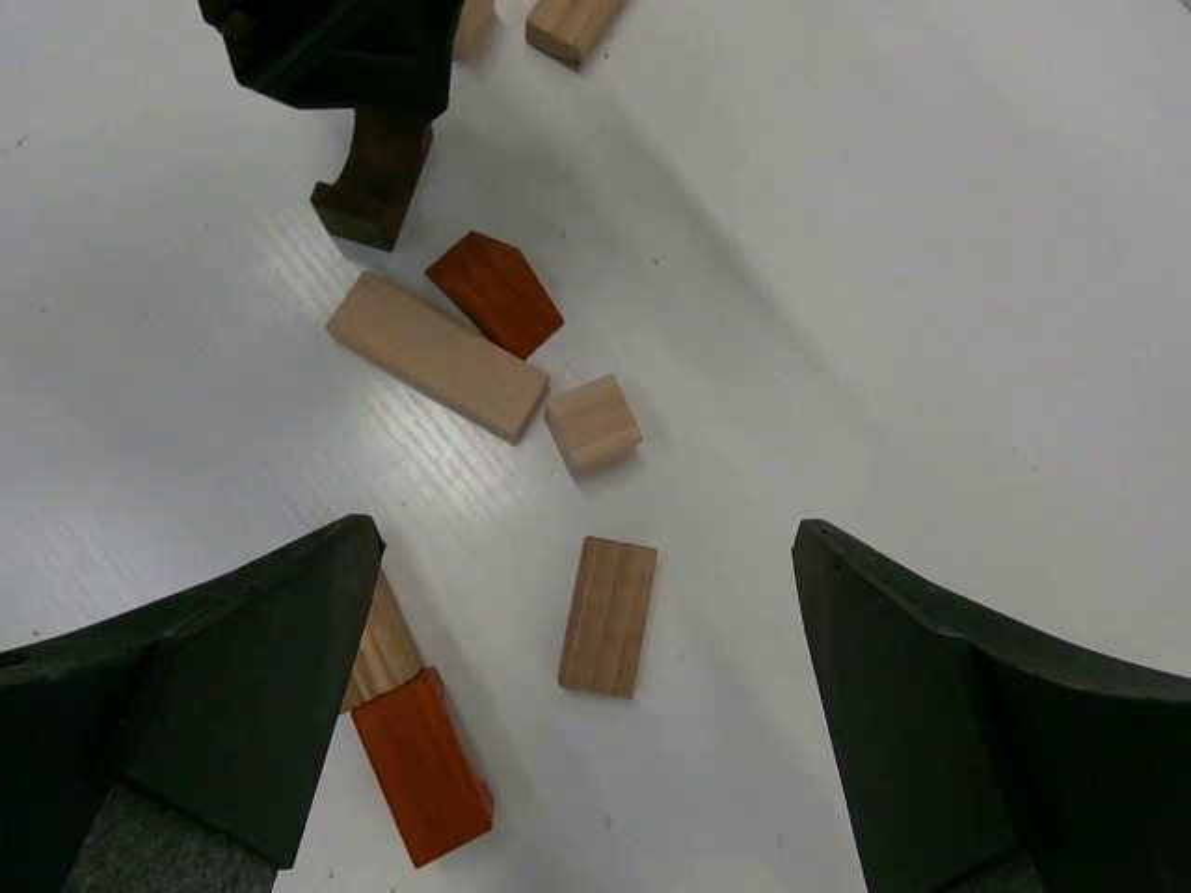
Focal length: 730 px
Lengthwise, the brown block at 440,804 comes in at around 0.058 metres.
